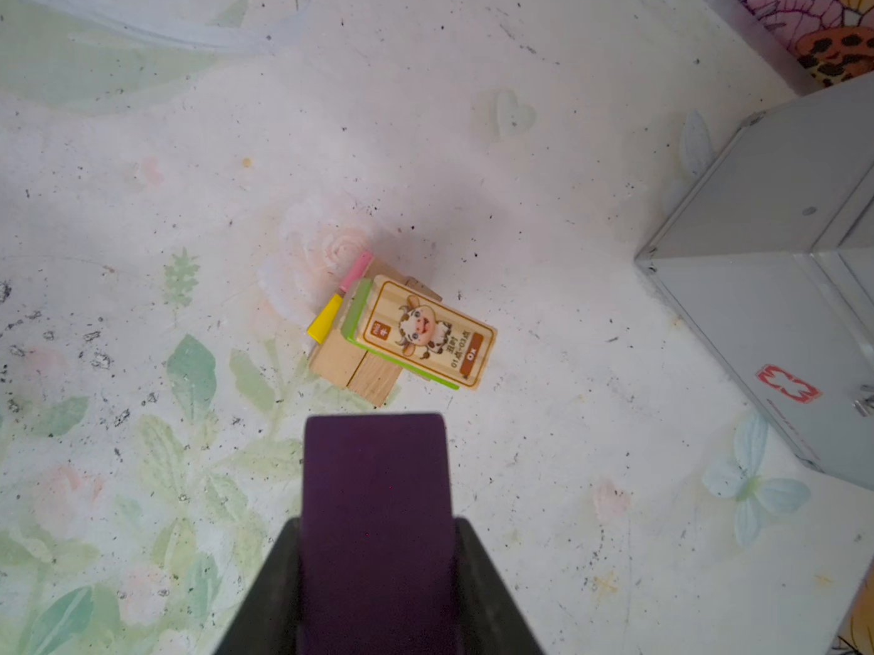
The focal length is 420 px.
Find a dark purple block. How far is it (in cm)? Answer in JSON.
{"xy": [379, 531], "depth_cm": 8.1}
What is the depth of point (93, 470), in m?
0.27
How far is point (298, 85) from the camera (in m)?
0.28
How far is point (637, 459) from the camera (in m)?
0.35
